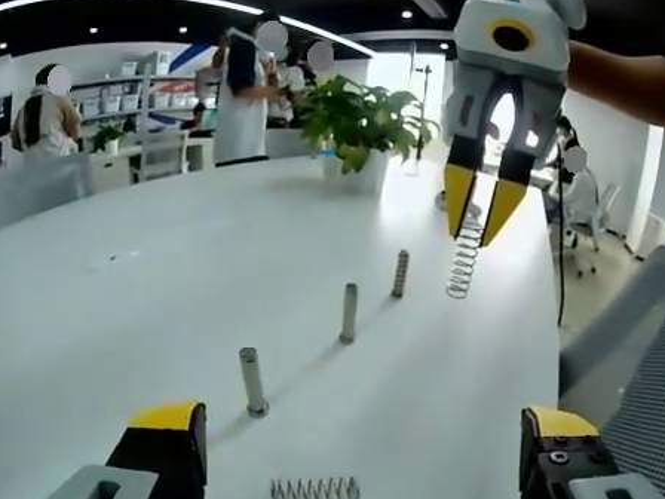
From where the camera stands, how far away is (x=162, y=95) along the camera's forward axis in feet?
12.286

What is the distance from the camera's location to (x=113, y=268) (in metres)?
0.384

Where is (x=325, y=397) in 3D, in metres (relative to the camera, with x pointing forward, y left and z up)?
(0.219, 0.007, -0.111)

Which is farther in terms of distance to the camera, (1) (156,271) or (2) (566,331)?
(2) (566,331)

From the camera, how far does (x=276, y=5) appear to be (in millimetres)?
3894

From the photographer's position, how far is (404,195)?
2.827ft

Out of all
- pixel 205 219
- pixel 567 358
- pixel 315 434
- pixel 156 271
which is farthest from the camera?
pixel 205 219

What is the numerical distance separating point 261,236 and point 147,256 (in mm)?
192

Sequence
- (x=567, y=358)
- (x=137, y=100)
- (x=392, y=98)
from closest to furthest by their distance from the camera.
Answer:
1. (x=567, y=358)
2. (x=392, y=98)
3. (x=137, y=100)

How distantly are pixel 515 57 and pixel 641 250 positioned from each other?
500.3 cm

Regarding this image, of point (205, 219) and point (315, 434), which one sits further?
point (205, 219)

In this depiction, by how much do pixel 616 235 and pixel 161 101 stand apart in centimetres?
736.6

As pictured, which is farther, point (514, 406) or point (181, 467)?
point (514, 406)

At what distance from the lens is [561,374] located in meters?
0.250

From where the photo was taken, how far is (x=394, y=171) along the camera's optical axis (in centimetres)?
126.6

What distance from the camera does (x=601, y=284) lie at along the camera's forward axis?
2.234 meters

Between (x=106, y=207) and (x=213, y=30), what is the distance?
4.820m

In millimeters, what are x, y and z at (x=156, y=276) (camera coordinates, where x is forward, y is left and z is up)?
(373, 236, -33)

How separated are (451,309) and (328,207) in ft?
1.381

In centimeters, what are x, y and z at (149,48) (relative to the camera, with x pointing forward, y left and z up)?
(330.8, 276.9, 291.7)

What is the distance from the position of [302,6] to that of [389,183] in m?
4.759

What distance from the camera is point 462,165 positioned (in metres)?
0.187

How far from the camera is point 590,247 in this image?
3.190 m
